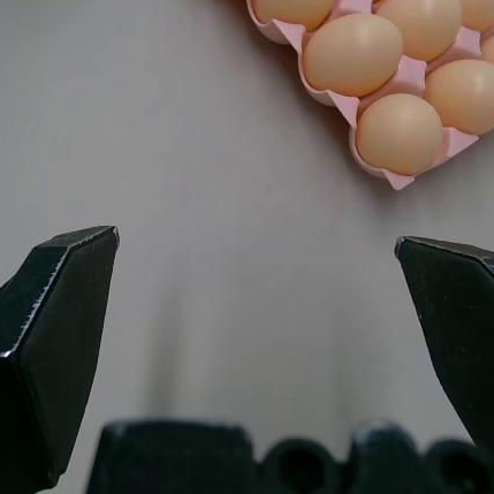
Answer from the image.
### What would you say the width of the egg at pixel (351, 55) is? [meters]
0.044 m

### What is the distance between the camera and the egg at pixel (351, 55)? [meters]
0.211 m

